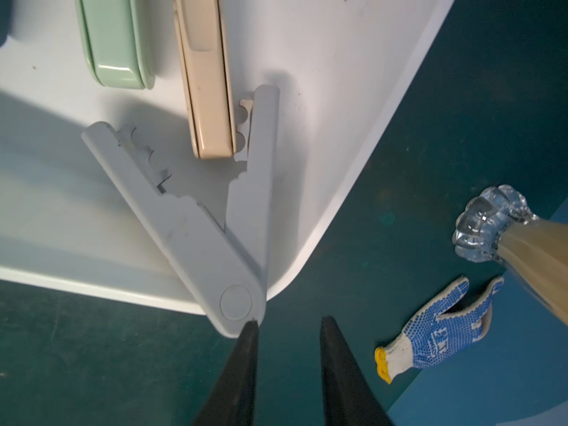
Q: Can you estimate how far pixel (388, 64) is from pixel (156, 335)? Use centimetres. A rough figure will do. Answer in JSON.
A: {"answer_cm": 28}
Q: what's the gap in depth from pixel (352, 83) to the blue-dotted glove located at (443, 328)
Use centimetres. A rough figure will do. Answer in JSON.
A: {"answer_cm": 18}
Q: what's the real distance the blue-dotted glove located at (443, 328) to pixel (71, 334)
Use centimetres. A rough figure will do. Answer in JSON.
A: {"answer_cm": 43}
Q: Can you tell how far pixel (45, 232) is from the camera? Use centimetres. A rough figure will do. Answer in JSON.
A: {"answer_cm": 13}
